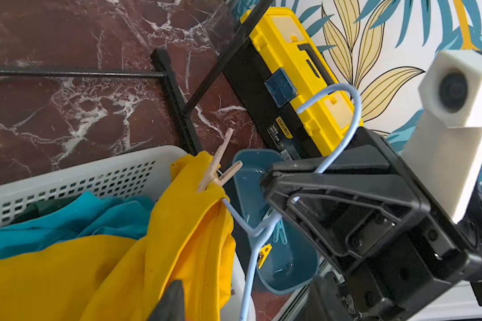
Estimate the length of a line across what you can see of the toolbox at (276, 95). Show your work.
Physical size ≈ 21.5 cm
Edge pixels: (249, 113), (326, 63)
Apparent size = √((326 − 249)² + (113 − 63)²) = 92 px
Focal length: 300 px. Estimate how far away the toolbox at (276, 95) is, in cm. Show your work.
Depth = focal length × physical size ÷ apparent size = 300 × 21.5 ÷ 92 = 70.1 cm
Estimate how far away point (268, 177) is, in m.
0.163
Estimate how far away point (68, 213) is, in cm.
33.7
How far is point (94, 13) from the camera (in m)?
0.601
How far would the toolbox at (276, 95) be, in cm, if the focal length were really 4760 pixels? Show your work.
Depth = focal length × physical size ÷ apparent size = 4760 × 21.5 ÷ 92 = 1112.4 cm
